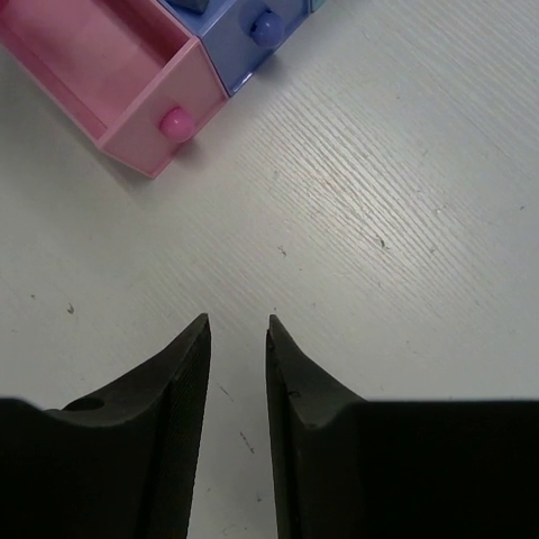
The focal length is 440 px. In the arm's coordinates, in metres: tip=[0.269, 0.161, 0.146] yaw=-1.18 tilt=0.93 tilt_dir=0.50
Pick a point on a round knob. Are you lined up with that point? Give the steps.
Round knob: pixel (177, 126)
Spot straight below the gripper: (275, 309)
Error right in the image ≈ -0.052 m
Error up in the image ≈ 0.105 m
Image right, in the arm's axes = (cos(yaw), sin(yaw)) = (cos(-1.18), sin(-1.18)) = (0.381, -0.925)
Image up, in the arm's axes = (-sin(yaw), cos(yaw)) = (0.925, 0.381)
Move = error right · image right + error up · image up = -0.052 · (0.381, -0.925) + 0.105 · (0.925, 0.381) = (0.077, 0.088) m
Target = tip + move = (0.269, 0.161) + (0.077, 0.088) = (0.346, 0.249) m
Length of the move = √(0.077² + 0.088²) = 0.117 m
Lined up (within 0.02 m)? 0.117 ≥ 0.02, so no
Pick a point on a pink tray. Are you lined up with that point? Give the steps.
Pink tray: pixel (133, 78)
Spot straight below the gripper: (275, 309)
Error right in the image ≈ -0.096 m
Error up in the image ≈ 0.153 m
Image right, in the arm's axes = (cos(yaw), sin(yaw)) = (cos(-1.18), sin(-1.18)) = (0.381, -0.925)
Image up, in the arm's axes = (-sin(yaw), cos(yaw)) = (0.925, 0.381)
Move = error right · image right + error up · image up = -0.096 · (0.381, -0.925) + 0.153 · (0.925, 0.381) = (0.105, 0.147) m
Target = tip + move = (0.269, 0.161) + (0.105, 0.147) = (0.374, 0.308) m
Length of the move = √(0.105² + 0.147²) = 0.181 m
Lined up (within 0.02 m)? 0.181 ≥ 0.02, so no
